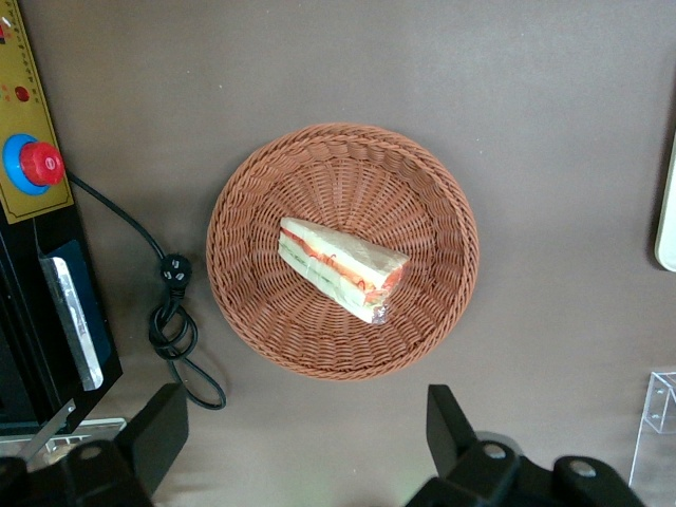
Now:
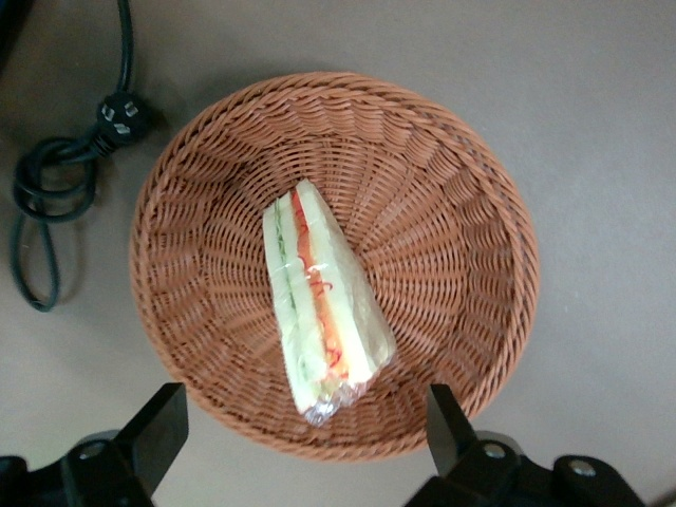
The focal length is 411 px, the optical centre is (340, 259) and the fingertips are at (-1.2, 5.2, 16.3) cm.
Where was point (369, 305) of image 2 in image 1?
[367, 248]
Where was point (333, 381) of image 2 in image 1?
[373, 296]
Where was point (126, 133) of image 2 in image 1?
[183, 277]
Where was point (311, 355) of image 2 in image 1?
[351, 292]
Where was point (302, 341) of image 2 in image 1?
[343, 291]
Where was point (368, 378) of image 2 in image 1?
[385, 280]
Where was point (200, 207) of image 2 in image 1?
[247, 279]
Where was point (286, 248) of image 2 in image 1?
[302, 258]
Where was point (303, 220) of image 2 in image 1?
[297, 237]
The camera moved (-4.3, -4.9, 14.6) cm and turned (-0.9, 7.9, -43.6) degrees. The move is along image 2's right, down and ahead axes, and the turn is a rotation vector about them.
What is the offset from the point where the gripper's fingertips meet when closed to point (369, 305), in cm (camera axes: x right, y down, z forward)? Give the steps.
In image 1: (367, 248)
Lens distortion: small
With the camera's turn undone = (367, 248) rotated by (0.9, -7.9, 43.6) degrees = (318, 243)
Shift in y = 243 - 305 = -62 px
Pixels from centre = 243 - 259 = -16 px
Depth = (focal length * move down - pixels from centre * move ahead) / shift = (411 * (-4.9) - (-16) * 14.6) / (-62) = (-2013.9 - (-233.6)) / (-62) = -1780.3 / (-62) = 28.7 cm
Right of the camera = (x - centre x) * depth / focal length = (369 - 340) * 28.7 / 411 = 2.0 cm
Down from the camera = (y - centre y) * depth / focal length = (305 - 259) * 28.7 / 411 = 3.2 cm
From the fingertips = (right, down, depth) - fingertips = (2.0, 3.2, 28.7) - (-1.2, 5.2, 16.3) = (3.2, -2.0, 12.4) cm
Between the fingers? no
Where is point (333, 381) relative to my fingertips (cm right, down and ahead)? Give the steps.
In image 1: (373, 296)
Lens distortion: small
With the camera's turn undone = (373, 296) rotated by (0.9, -7.9, 43.6) degrees = (289, 282)
Shift in y = 282 - 381 = -99 px
Pixels from centre = 282 - 259 = 23 px
Depth = (focal length * move down - pixels from centre * move ahead) / shift = (411 * (-4.9) - 23 * 14.6) / (-99) = (-2013.9 - 335.8) / (-99) = -2349.7 / (-99) = 23.7 cm
Right of the camera = (x - centre x) * depth / focal length = (333 - 340) * 23.7 / 411 = -0.4 cm
Down from the camera = (y - centre y) * depth / focal length = (381 - 259) * 23.7 / 411 = 7.0 cm
From the fingertips = (right, down, depth) - fingertips = (-0.4, 7.0, 23.7) - (-1.2, 5.2, 16.3) = (0.8, 1.8, 7.4) cm
Between the fingers? no
